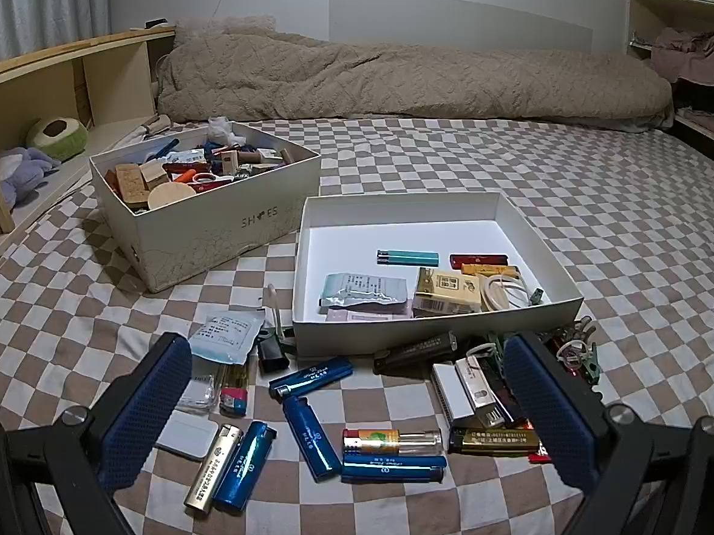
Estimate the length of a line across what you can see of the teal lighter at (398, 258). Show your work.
Real size ~ 8.3 cm
Endpoints: (376, 257), (439, 260)
Size in pixels = sqrt((439 - 376)**2 + (260 - 257)**2) = 63 px
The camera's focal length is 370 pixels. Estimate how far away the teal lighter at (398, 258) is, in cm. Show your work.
Distance = focal length * real size / size in pixels = 370 * 8.3 / 63 = 48.7 cm
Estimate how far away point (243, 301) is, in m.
0.423
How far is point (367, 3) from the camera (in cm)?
119.1
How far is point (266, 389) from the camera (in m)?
0.313
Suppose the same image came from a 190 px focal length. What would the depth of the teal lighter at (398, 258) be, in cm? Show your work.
Distance = focal length * real size / size in pixels = 190 * 8.3 / 63 = 25.0 cm
